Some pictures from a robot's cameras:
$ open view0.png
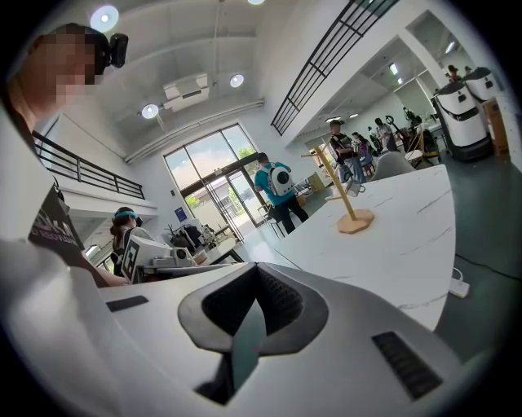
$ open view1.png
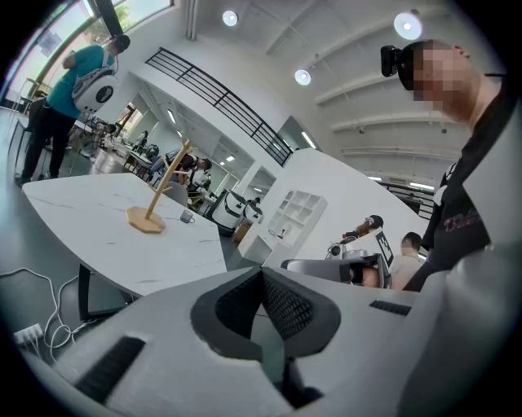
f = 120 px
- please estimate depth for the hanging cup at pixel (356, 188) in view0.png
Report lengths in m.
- 0.41 metres
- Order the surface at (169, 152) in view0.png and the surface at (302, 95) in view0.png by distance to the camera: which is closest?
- the surface at (302, 95) in view0.png
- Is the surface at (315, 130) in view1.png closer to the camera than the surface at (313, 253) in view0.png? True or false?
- false
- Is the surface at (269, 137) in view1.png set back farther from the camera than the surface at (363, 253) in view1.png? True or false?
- true
